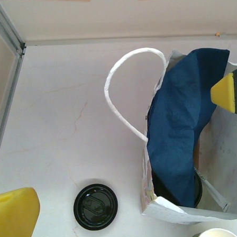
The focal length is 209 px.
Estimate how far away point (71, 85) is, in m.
0.59
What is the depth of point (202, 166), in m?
0.42
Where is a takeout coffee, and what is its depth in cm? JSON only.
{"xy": [197, 189], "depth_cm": 34.7}
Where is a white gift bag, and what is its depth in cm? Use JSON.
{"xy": [234, 147], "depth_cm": 31.1}
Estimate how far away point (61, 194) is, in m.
0.46
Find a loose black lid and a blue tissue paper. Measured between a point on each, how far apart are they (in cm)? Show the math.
Loose black lid: pixel (95, 206), depth ≈ 43.7 cm
Blue tissue paper: pixel (181, 126), depth ≈ 30.3 cm
Gap in the image plane ≈ 23.2 cm
Depth gap = 43.7 - 30.3 = 13.4 cm
Distance = sqrt(gap in the image plane^2 + depth gap^2) = sqrt(23.2^2 + 13.4^2) = 26.8 cm
